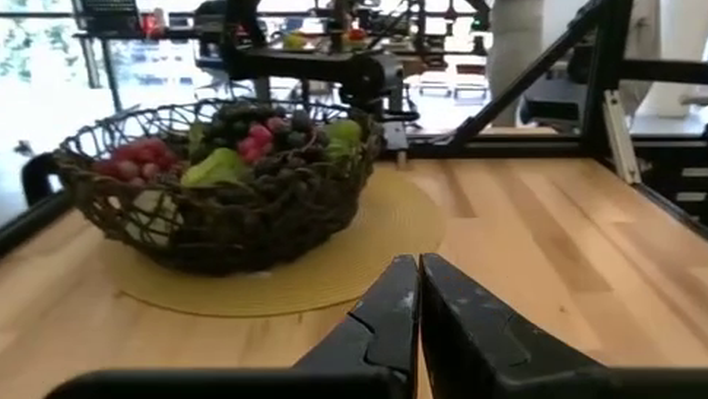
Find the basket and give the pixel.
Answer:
(215, 196)

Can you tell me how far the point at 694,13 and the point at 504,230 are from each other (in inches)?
155.23

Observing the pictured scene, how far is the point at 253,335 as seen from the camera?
1.201 ft

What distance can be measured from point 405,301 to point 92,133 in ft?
1.732

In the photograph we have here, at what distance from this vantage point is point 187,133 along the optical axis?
0.586m

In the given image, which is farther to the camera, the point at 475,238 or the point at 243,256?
the point at 475,238

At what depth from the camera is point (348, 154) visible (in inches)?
16.58

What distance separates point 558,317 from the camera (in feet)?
1.232

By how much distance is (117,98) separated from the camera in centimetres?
422.1

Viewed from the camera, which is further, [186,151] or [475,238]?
[186,151]

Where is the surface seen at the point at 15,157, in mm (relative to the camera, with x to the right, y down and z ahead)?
(-2440, -307, 3468)

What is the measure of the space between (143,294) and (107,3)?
4.261 metres

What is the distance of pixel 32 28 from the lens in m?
4.022

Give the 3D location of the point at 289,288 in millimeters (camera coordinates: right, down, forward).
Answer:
(-56, 78, 419)

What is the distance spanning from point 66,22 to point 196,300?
14.898ft

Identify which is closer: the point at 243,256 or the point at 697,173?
the point at 243,256

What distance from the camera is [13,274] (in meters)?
0.452

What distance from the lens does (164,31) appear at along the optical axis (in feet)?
13.104
